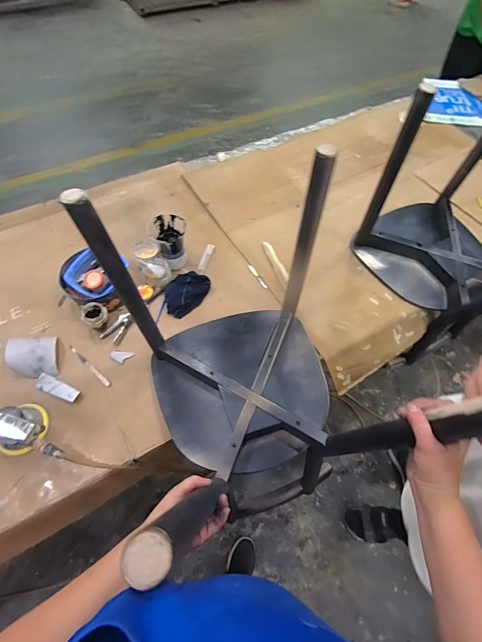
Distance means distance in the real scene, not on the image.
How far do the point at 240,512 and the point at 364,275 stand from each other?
800 mm

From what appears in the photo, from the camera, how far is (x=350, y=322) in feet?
3.068

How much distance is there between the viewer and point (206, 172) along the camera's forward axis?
1.225m

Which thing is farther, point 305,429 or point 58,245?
point 58,245

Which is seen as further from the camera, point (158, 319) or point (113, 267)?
point (158, 319)

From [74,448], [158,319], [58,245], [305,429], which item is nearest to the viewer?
[305,429]

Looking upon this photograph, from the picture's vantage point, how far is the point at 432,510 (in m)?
0.366

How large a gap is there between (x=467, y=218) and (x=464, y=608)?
47.55 inches

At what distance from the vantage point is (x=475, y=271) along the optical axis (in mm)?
993

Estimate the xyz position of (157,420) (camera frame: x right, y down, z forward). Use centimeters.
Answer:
(-20.5, 24.4, 77.3)

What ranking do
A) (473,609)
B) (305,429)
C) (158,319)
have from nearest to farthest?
1. (473,609)
2. (305,429)
3. (158,319)

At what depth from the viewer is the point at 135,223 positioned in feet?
3.469

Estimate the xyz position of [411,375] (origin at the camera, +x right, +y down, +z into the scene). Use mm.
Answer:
(820, 261, 1521)

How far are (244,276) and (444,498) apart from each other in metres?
0.758

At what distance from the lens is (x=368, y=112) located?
4.887ft

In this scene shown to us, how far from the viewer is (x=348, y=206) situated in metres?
1.168

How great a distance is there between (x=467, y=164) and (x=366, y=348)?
682 mm

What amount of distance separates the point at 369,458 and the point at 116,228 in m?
1.314

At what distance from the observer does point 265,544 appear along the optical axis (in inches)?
46.56

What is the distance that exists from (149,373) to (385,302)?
724mm

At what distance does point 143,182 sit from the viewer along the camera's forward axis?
1.127 meters

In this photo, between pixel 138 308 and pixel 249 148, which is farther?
pixel 249 148

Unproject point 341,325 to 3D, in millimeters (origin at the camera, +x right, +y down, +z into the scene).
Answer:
(296, 15, 927)
